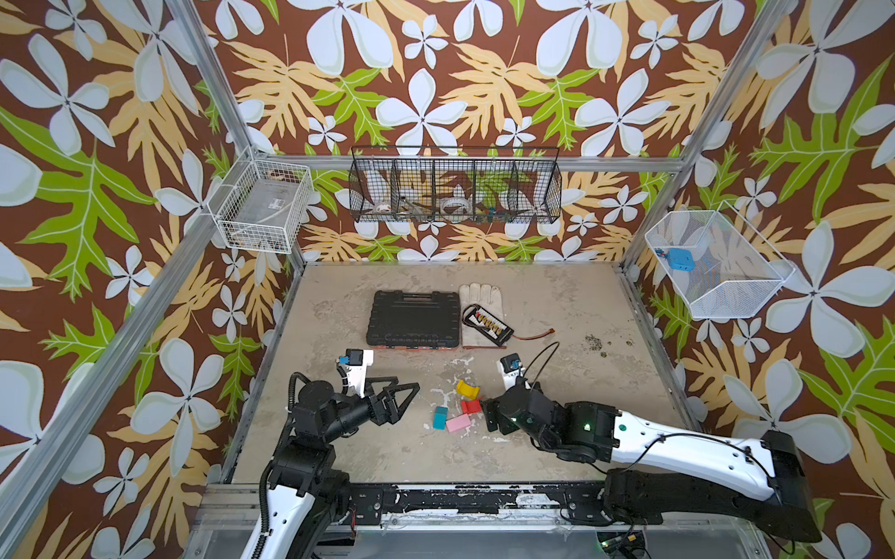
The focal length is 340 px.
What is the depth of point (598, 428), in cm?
51.0
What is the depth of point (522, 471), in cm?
80.9
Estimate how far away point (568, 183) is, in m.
1.021
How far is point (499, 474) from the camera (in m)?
0.802
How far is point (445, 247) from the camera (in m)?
1.217
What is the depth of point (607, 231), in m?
1.162
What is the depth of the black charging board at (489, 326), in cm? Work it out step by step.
Physical size: about 14.7 cm
Endpoints: (469, 311), (509, 340)
Size in the image = sqrt((509 - 469)^2 + (340 - 311)^2) = 49 px
Depth = focal length * physical size / size in the image = 340 * 14.7 / 49 = 102.0 cm
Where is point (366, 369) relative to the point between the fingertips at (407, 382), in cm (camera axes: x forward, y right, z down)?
-6.5, -7.1, -4.0
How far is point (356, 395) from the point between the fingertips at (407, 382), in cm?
11.0
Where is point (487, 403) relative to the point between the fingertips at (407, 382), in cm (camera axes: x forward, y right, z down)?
-5.9, 16.1, 2.7
